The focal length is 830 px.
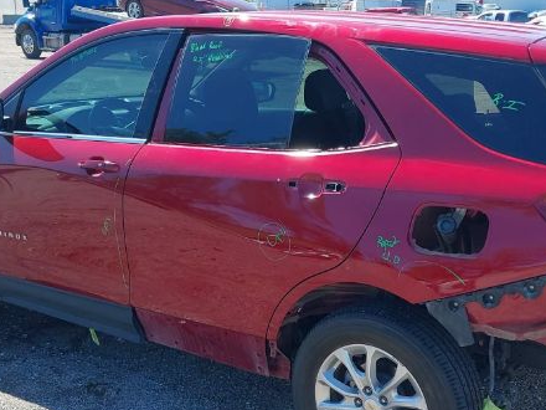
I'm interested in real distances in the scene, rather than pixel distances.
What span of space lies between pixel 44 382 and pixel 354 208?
225cm

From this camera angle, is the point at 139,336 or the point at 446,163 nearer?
the point at 446,163

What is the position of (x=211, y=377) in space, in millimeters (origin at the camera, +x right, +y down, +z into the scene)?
(-342, 957, 4579)

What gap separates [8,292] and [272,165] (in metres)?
2.11

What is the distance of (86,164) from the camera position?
4.18 meters

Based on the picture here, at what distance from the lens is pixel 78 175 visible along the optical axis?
421 centimetres

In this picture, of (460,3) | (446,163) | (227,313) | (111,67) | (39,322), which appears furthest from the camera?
(460,3)

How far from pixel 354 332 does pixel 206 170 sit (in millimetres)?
1002

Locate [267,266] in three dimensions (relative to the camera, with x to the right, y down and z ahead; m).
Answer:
(-0.02, 0.27, 3.56)

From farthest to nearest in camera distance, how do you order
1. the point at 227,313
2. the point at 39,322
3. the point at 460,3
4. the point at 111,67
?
the point at 460,3 → the point at 39,322 → the point at 111,67 → the point at 227,313

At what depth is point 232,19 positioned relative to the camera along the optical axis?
3.99 m

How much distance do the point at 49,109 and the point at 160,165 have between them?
1098mm

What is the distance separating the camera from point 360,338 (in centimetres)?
331

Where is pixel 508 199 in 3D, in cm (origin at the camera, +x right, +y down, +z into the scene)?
(86, -2, 299)

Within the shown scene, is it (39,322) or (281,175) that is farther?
(39,322)

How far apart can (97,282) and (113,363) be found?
2.33ft

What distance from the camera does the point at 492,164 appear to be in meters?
3.08

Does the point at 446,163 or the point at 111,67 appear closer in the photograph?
the point at 446,163

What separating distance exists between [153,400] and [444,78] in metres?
2.25

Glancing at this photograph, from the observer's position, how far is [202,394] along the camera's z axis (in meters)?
4.37

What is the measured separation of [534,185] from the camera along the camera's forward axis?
296 centimetres

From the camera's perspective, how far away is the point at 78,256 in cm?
434

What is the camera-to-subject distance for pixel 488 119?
10.4ft
